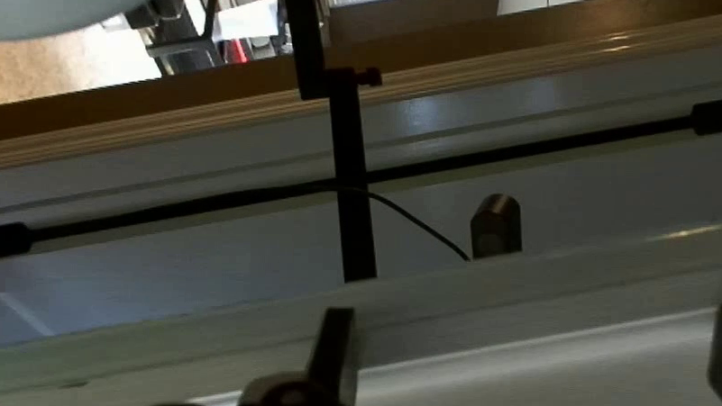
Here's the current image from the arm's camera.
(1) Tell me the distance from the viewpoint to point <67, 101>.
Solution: 4.8ft
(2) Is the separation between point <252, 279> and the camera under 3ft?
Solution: No
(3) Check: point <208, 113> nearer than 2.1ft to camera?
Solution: No
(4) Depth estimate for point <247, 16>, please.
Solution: 14.4ft
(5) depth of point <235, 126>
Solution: 4.3ft
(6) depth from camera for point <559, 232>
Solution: 5.1ft
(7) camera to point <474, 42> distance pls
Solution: 4.5ft
